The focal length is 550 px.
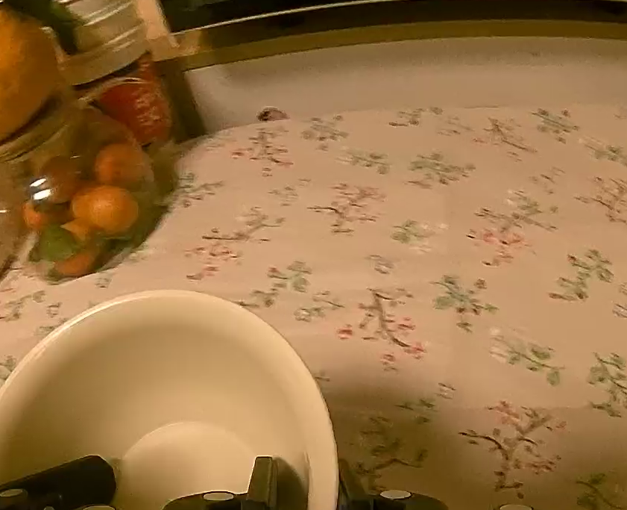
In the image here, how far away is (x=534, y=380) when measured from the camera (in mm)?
288

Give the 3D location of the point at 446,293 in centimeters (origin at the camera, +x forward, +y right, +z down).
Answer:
(34.0, 8.4, 2.3)

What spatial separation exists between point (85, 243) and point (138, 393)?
0.26m

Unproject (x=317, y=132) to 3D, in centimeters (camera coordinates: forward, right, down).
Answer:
(48.2, 0.3, -10.8)

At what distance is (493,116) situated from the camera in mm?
467

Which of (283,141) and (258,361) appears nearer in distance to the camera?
(258,361)

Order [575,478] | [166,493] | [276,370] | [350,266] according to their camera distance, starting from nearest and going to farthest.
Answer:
[276,370], [166,493], [575,478], [350,266]

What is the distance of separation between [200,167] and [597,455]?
1.232 feet

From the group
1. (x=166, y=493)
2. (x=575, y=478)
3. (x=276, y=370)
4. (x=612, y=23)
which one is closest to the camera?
(x=276, y=370)

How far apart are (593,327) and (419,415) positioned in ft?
0.40

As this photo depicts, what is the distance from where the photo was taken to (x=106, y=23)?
40.1cm

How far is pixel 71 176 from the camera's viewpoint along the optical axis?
39.4 centimetres

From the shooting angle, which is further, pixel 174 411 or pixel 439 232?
pixel 439 232

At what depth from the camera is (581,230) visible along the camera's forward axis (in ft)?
1.17

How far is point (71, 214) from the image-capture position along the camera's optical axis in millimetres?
404

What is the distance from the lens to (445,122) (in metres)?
0.47

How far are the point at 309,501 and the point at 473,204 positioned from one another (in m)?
0.32

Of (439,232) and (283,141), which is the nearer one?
(439,232)

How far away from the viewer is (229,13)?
1.328 ft

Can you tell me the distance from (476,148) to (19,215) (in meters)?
0.40

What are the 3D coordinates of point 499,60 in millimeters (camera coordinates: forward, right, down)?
(457, 165, -178)

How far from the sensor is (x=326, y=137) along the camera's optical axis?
1.564ft

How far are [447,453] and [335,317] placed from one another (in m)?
0.11
